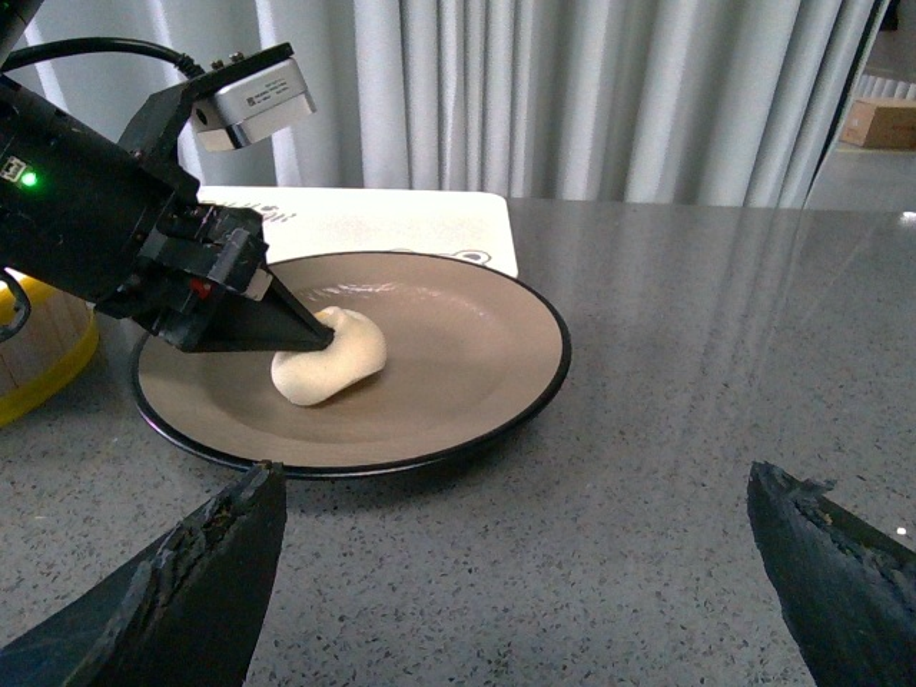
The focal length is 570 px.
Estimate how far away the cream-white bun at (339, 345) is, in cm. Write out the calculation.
Physical size ≈ 5.9 cm
Opposite edges: (273, 382), (376, 326)
Apparent size = √((376 - 273)² + (382 - 326)²) = 117 px
Depth = focal length · physical size / apparent size = 570 · 5.9 / 117 = 28.7 cm
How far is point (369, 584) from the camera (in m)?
0.227
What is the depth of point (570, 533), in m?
0.252
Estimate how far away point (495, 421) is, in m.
0.247
